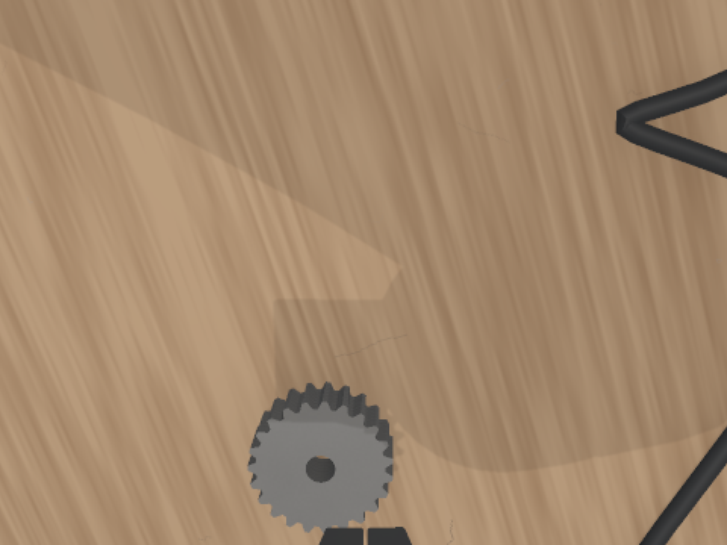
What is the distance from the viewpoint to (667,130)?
232mm

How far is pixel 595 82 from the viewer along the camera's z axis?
230mm

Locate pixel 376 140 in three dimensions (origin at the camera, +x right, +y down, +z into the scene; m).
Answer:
(0.003, -0.036, 0.236)

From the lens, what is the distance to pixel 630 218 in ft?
0.784

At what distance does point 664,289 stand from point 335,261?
0.093m

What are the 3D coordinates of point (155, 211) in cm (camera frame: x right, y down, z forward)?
(-5.7, -1.7, 24.3)

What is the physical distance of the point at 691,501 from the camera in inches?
10.03

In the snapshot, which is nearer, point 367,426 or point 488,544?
point 367,426

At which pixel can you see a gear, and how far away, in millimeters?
(320, 479), 250 millimeters

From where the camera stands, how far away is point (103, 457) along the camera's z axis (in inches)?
10.37

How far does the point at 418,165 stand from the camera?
237 millimetres

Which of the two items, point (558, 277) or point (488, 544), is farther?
point (488, 544)

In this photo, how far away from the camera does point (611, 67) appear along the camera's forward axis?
0.750 feet

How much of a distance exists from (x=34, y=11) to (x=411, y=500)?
0.173 metres

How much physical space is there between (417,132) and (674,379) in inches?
4.07

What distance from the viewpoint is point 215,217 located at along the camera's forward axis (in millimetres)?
243

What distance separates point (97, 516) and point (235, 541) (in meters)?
0.042
